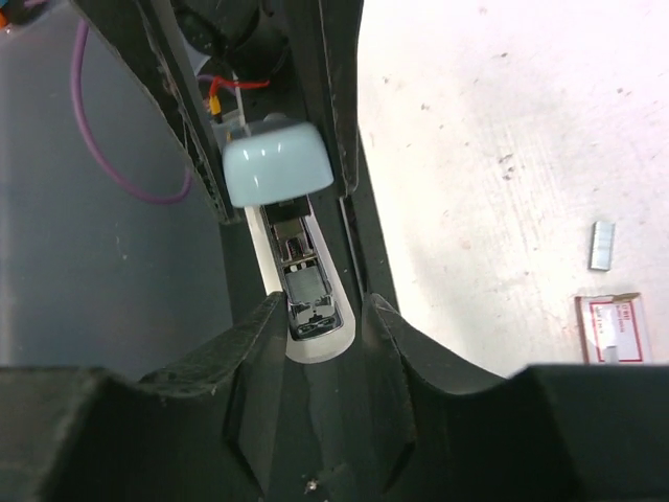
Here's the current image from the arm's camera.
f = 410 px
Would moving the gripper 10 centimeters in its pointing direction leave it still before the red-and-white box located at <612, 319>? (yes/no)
No.

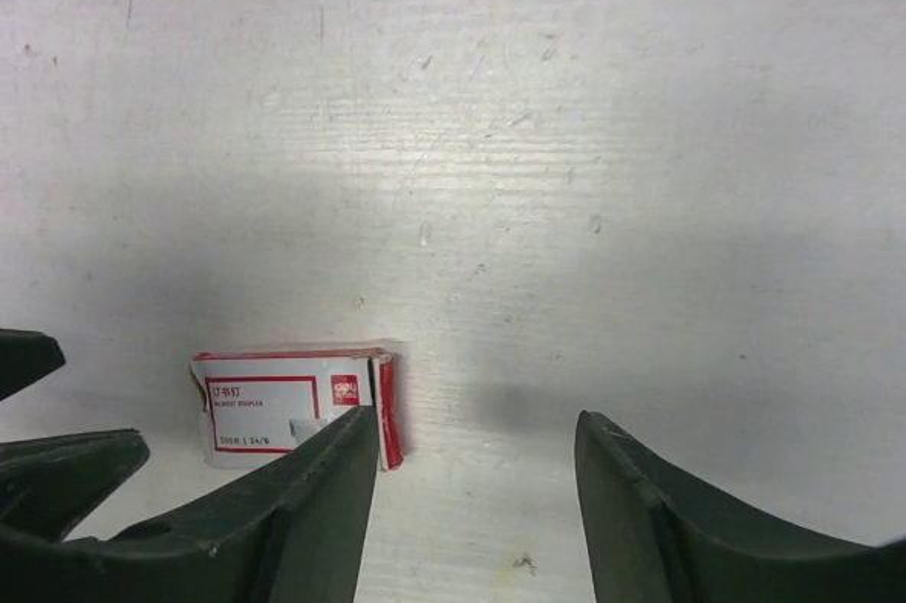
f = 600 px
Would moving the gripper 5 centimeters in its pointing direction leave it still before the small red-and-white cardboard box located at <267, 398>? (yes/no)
No.

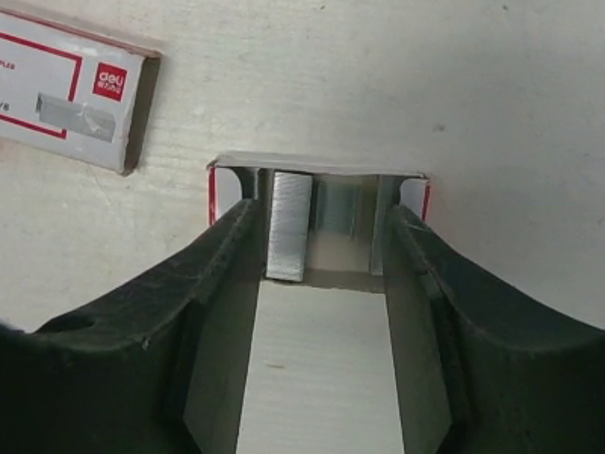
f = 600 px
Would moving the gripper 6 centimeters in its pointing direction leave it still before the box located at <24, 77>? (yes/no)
No.

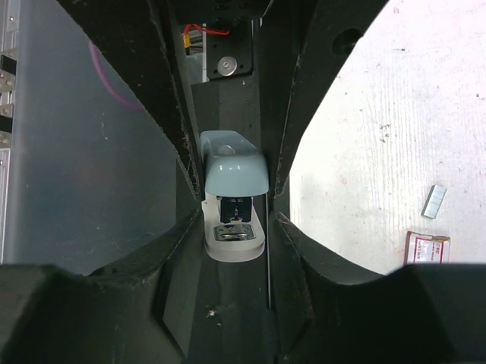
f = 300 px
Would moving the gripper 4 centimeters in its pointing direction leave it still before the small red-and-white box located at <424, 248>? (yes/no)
Yes.

